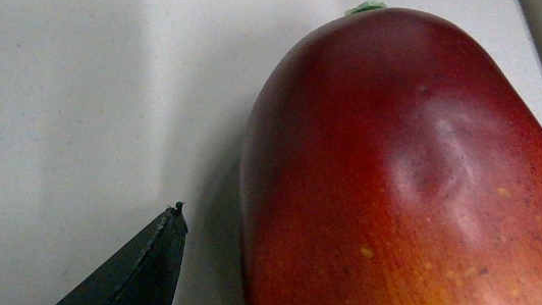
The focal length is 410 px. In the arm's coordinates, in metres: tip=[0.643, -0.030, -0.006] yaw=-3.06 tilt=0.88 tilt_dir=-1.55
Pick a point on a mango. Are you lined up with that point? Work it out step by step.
Mango: pixel (424, 203)
Where the gripper would land if lowered straight down: (348, 211)
Error right in the picture ≈ 0.006 m
Error up in the picture ≈ -0.003 m
Picture right, in the arm's axes = (cos(yaw), sin(yaw)) = (cos(-3.06), sin(-3.06)) = (-0.997, -0.082)
Picture up, in the arm's axes = (-sin(yaw), cos(yaw)) = (0.082, -0.997)
Move = error right · picture right + error up · picture up = 0.006 · (-0.997, -0.082) + (-0.003) · (0.082, -0.997) = (-0.006, 0.002) m
Goal = tip + move = (0.643, -0.030) + (-0.006, 0.002) = (0.637, -0.028) m
Length of the move = √((-0.006)² + 0.002²) = 0.006 m
Lined up (within 0.02 m)? 0.006 < 0.02, so yes
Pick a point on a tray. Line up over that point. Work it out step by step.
Tray: pixel (108, 68)
Where the gripper would land if lowered straight down: (348, 211)
Error right in the picture ≈ -0.065 m
Error up in the picture ≈ 0.041 m
Picture right, in the arm's axes = (cos(yaw), sin(yaw)) = (cos(-3.06), sin(-3.06)) = (-0.997, -0.082)
Picture up, in the arm's axes = (-sin(yaw), cos(yaw)) = (0.082, -0.997)
Move = error right · picture right + error up · picture up = -0.065 · (-0.997, -0.082) + 0.041 · (0.082, -0.997) = (0.068, -0.036) m
Goal = tip + move = (0.643, -0.030) + (0.068, -0.036) = (0.711, -0.066) m
Length of the move = √(0.068² + (-0.036)²) = 0.077 m
Already lined up (within 0.02 m)? 0.077 ≥ 0.02, so no
